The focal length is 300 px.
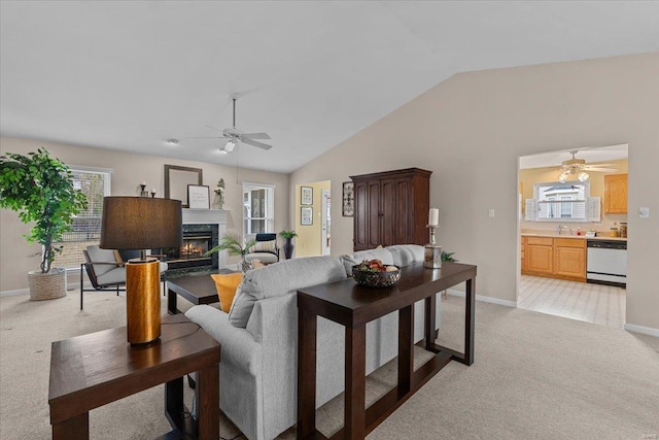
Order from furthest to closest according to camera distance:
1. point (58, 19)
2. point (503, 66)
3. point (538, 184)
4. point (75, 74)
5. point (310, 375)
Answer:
point (538, 184)
point (503, 66)
point (75, 74)
point (58, 19)
point (310, 375)

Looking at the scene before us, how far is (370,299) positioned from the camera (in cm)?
158

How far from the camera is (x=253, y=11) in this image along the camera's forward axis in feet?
8.82

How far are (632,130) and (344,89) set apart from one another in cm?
338

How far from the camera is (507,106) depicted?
4.09 meters

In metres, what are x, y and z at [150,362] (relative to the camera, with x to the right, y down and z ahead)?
(-0.74, 0.59, 1.24)

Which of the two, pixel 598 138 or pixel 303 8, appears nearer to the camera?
pixel 303 8

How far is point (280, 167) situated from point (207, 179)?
167 cm

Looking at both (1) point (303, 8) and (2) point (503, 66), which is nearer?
(1) point (303, 8)

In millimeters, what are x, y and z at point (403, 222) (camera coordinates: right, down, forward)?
(1145, 32, 4668)

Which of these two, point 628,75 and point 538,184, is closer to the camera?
point 628,75

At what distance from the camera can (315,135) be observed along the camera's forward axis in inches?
225

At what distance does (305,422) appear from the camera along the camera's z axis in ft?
5.51

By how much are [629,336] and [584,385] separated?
152cm

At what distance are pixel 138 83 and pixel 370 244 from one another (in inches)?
154

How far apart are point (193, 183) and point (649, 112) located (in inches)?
269

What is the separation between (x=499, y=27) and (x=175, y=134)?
4610mm

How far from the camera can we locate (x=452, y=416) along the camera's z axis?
1858 millimetres

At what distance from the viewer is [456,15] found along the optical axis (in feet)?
9.33

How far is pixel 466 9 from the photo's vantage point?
2713 millimetres

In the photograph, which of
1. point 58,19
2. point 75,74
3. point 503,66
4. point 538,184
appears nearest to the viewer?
point 58,19

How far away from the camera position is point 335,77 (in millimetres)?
4012

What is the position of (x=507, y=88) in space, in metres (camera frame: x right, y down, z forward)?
(2.41, -1.79, 4.07)
